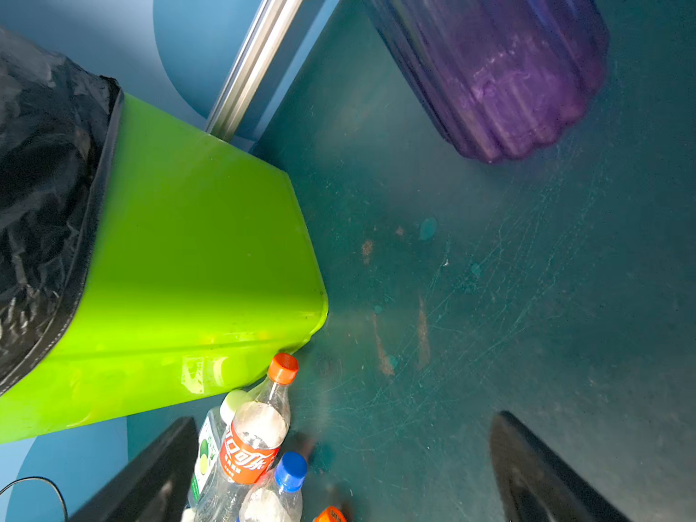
To keep the ribbed blue-purple vase in the shot while discarding one half, left or right, which half goes? left
Should someone who says the ribbed blue-purple vase appears right of the gripper in the wrist camera view be corrected? no
